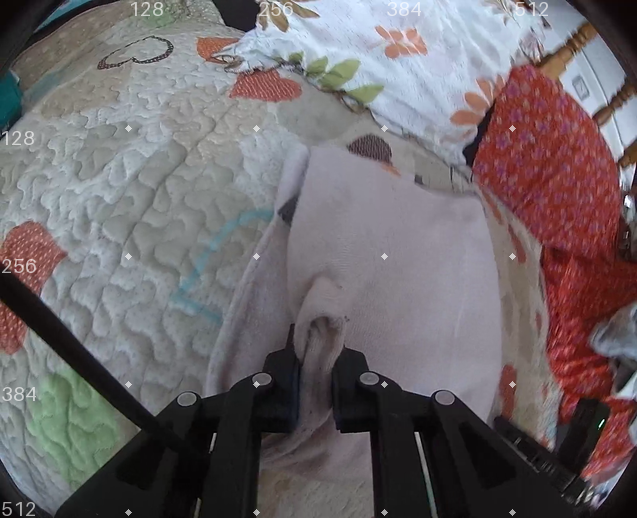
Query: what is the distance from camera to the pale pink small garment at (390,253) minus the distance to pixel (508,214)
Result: roughly -26.0 centimetres
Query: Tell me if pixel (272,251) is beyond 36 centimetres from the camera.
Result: no
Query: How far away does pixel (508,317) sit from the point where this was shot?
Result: roughly 28.7 centimetres
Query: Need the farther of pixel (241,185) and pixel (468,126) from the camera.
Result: pixel (468,126)
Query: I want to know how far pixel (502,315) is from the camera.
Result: roughly 27.9 centimetres
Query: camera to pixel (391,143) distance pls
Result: roughly 28.6 centimetres
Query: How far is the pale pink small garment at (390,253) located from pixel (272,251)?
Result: roughly 8.3 centimetres
